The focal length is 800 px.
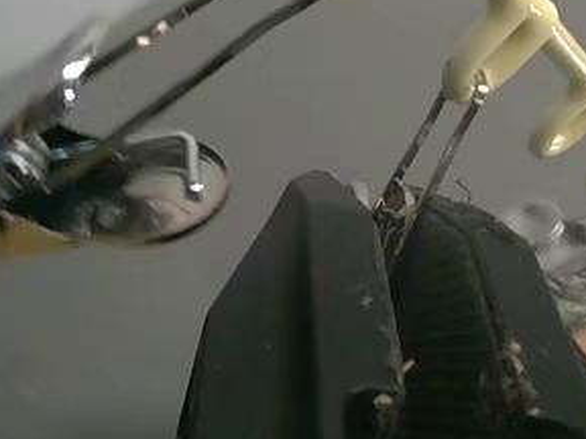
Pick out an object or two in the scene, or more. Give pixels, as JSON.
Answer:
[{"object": "clip", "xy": [440, 129]}]

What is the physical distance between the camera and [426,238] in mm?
85

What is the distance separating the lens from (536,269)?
79mm

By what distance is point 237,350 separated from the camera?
0.073m

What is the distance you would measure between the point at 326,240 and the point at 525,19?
89mm

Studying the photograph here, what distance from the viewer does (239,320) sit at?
77 mm

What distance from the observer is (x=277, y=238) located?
83 mm

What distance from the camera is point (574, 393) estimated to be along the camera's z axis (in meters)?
0.067

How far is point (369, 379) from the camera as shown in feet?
0.214

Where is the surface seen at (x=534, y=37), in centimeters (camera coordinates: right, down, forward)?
(4.7, -3.5, 15.3)

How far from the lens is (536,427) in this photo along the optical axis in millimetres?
64

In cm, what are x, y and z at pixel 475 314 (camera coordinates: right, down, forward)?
(1.6, 0.8, 7.2)
